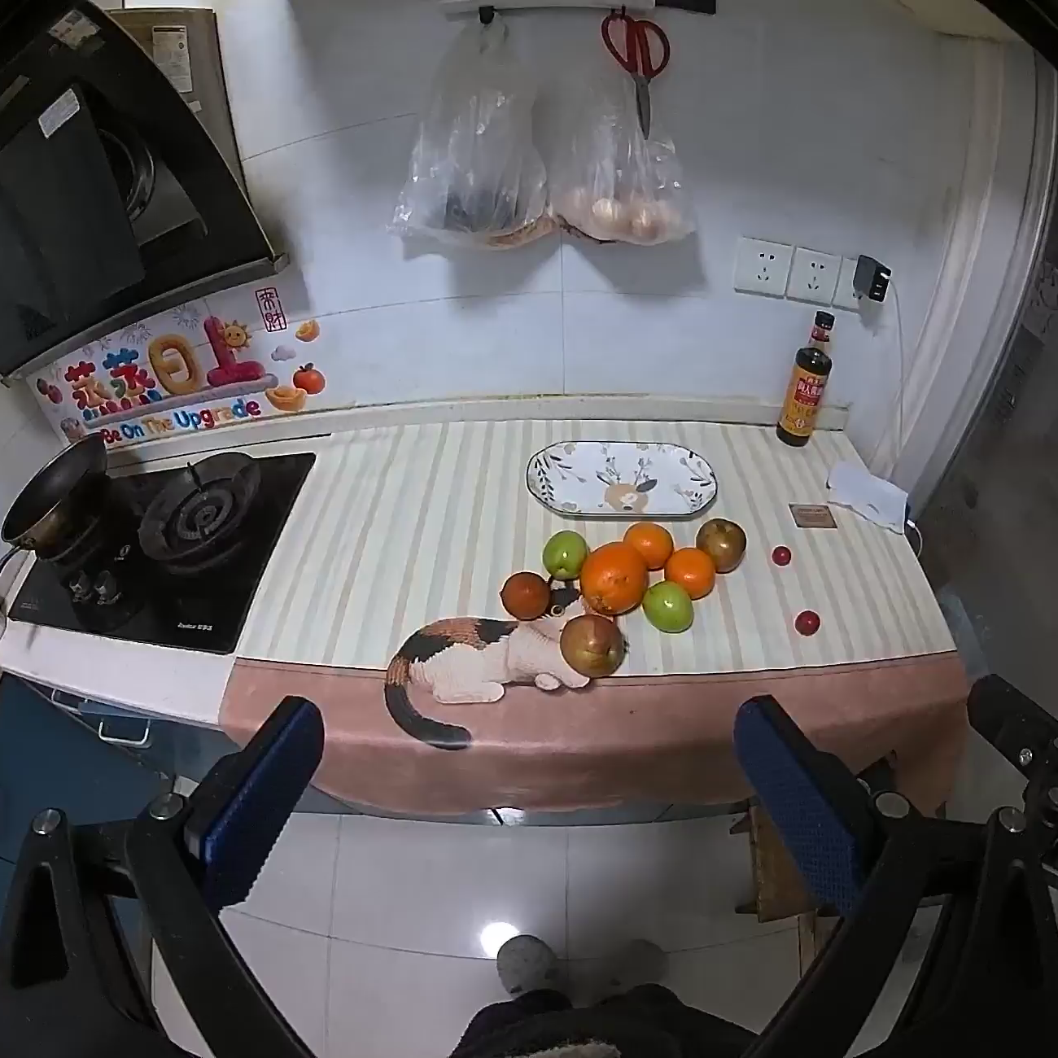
If this photo were mirrored left to right, would the sauce bottle at column 810, row 373 end up on the left half? -> yes
Which border of the image, left or right, is farther from the round brown fruit at column 720, row 538? -> left
